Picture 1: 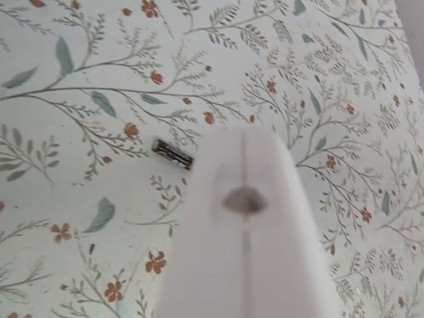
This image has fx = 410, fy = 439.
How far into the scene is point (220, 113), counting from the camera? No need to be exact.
About 38 cm.
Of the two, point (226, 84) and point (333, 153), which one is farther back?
point (333, 153)
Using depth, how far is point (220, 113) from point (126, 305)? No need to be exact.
18 cm
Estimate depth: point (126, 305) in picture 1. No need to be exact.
That's 28 cm.
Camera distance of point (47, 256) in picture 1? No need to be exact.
The depth is 26 cm.
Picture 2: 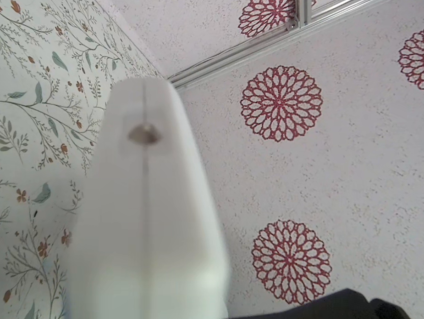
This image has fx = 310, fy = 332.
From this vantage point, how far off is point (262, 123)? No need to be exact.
The camera is 90 cm from point (262, 123).
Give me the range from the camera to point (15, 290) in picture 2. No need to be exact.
I'd estimate 23 cm.
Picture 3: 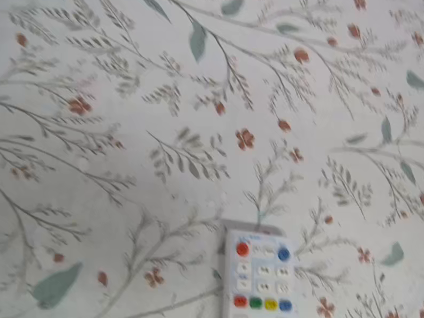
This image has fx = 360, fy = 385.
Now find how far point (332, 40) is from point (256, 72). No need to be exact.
About 10 cm.
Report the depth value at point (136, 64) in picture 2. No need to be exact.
Around 67 cm.
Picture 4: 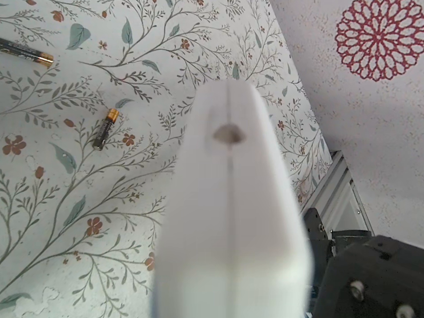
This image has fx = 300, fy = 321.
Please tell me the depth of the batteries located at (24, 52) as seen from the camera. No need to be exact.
Maybe 27 cm.
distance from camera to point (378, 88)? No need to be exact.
Looks like 60 cm.
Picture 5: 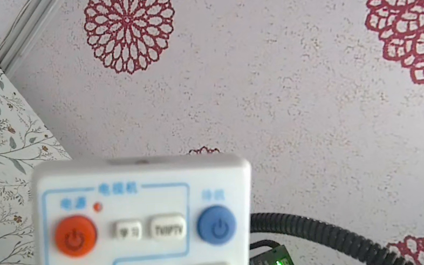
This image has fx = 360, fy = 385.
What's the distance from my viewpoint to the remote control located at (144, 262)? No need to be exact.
Around 8 cm.
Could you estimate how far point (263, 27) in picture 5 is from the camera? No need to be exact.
Its depth is about 70 cm.
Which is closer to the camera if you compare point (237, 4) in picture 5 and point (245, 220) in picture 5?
Point (245, 220) in picture 5.
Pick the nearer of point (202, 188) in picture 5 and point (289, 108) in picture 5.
It looks like point (202, 188) in picture 5 is nearer.
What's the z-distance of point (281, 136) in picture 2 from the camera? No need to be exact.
88 cm.
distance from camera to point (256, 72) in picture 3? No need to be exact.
Point (256, 72) in picture 3 sits about 32 cm away.
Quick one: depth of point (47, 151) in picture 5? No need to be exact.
The depth is 69 cm.
